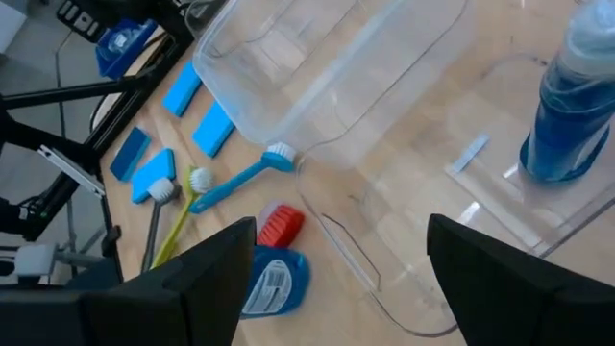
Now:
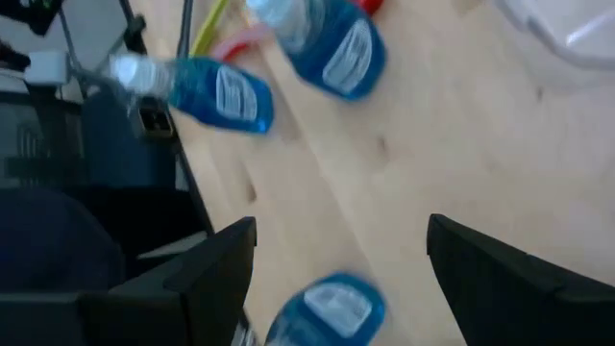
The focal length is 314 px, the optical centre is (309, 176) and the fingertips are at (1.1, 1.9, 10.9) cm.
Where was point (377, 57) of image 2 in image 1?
[300, 276]
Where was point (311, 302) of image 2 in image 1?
out of view
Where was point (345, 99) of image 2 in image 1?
[277, 315]
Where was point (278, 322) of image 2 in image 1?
out of view
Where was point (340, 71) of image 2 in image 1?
[261, 303]
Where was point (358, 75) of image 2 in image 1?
[282, 297]
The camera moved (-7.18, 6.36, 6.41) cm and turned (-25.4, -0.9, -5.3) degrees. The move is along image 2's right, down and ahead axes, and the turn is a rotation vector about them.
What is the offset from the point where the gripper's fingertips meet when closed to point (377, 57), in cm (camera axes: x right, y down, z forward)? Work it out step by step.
In image 1: (300, 276)
Lens distortion: small
Corrected for the turn = (300, 276) rotated by (25.4, 0.9, 5.3) degrees = (303, 133)
Shift in y = 133 - 57 = 76 px
Pixels from centre = 133 - 176 = -43 px
Depth = (focal length * move down - pixels from centre * move ahead) / shift = (314 * 6.36 - (-43) * 6.41) / 76 = (1997.04 - (-275.63)) / 76 = 2272.67 / 76 = 29.9 cm
Right of the camera = (x - centre x) * depth / focal length = (377 - 309) * 29.9 / 314 = 6.5 cm
Down from the camera = (y - centre y) * depth / focal length = (57 - 176) * 29.9 / 314 = -11.3 cm
Offset = (right, down, depth) - fingertips = (6.5, -11.3, 29.9) - (1.1, 1.9, 10.9) = (5.4, -13.2, 19.0) cm
Would closing now pinch that exact spot? no
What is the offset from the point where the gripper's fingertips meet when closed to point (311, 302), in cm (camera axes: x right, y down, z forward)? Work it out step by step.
In image 1: out of view, so can't triangulate
Estimated depth: about 26.0 cm
Right of the camera = (x - centre x) * depth / focal length = (311 - 309) * 26.0 / 314 = 0.2 cm
Down from the camera = (y - centre y) * depth / focal length = (302 - 176) * 26.0 / 314 = 10.4 cm
Offset = (right, down, depth) - fingertips = (0.2, 10.4, 26.0) - (1.1, 1.9, 10.9) = (-0.9, 8.5, 15.1) cm
Would closing now pinch that exact spot? no
